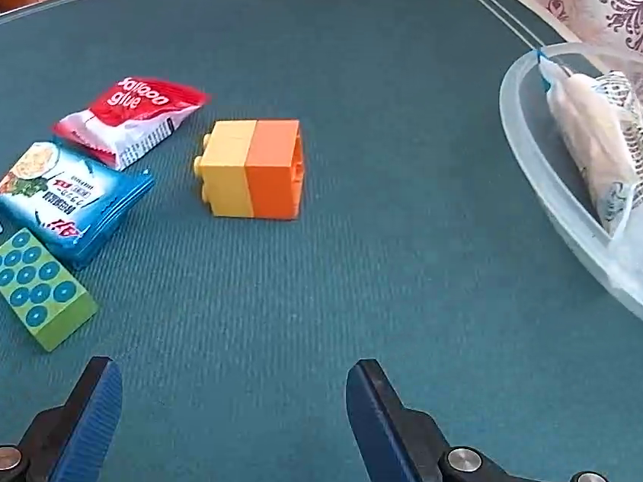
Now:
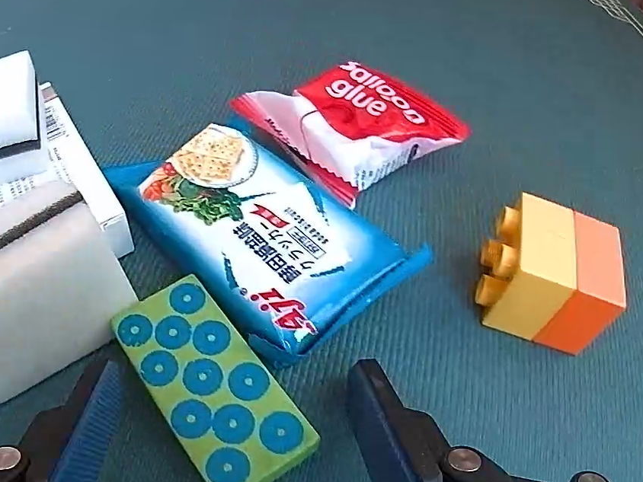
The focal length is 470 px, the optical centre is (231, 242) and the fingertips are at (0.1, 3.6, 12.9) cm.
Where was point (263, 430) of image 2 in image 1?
[55, 292]
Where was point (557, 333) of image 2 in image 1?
[264, 205]
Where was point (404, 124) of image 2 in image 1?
[151, 107]
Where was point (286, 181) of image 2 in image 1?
[73, 162]
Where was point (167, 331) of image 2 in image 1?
[10, 258]
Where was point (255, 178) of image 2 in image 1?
[57, 166]
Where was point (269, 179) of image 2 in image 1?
[64, 164]
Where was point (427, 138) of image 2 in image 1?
[171, 111]
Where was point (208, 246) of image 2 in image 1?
[28, 208]
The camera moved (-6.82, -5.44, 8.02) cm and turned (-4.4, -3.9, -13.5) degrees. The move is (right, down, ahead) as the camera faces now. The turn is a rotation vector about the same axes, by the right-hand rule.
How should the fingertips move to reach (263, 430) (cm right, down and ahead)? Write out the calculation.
Match in image 1: (55, 292)
Lens distortion: small
Without the rotation = (55, 292) rotated by (4.4, 3.9, 13.5) degrees = (88, 218)
Disparity in y = 218 − 430 = -212 px
Pixels from centre = 218 − 242 = -24 px
Depth = (focal length × move down − pixels from centre × move ahead) / disparity = (470 × (-5.44) − (-24) × 8.02) / (-212) = (-2556.8 − (-192.48)) / (-212) = -2364.32 / (-212) = 11.2 cm
Right of the camera ≈ 0.8 cm
Down from the camera ≈ 4.8 cm
Offset = (right, down, depth) − fingertips = (0.8, 4.8, 11.2) − (0.1, 3.6, 12.9) = (0.7, 1.2, -1.7) cm
Between the fingers? yes
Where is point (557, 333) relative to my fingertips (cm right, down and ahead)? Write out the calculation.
Match in image 1: (264, 205)
Lens distortion: too large to triangulate
Depth by eye ≈ 11.8 cm
Right of the camera ≈ 10.1 cm
Down from the camera ≈ 2.9 cm
Offset = (right, down, depth) − fingertips = (10.1, 2.9, 11.8) − (0.1, 3.6, 12.9) = (10.0, -0.7, -1.1) cm
Between the fingers? no
